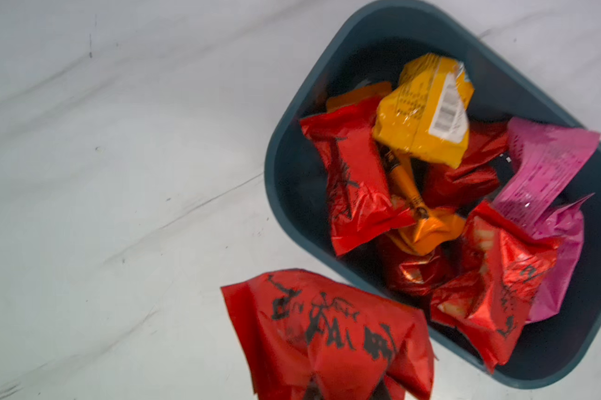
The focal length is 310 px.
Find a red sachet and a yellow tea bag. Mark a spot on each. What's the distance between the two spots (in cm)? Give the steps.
Red sachet: at (482, 302), depth ≈ 16.9 cm
Yellow tea bag: at (420, 119), depth ≈ 17.2 cm
Gap across the image ≈ 10.0 cm
Depth gap = 17.2 - 16.9 = 0.3 cm
Distance = √(gap across the image² + depth gap²) = √(10.0² + 0.3²) = 10.0 cm
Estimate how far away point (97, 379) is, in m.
0.224
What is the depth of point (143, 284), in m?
0.227
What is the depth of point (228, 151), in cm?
23.5
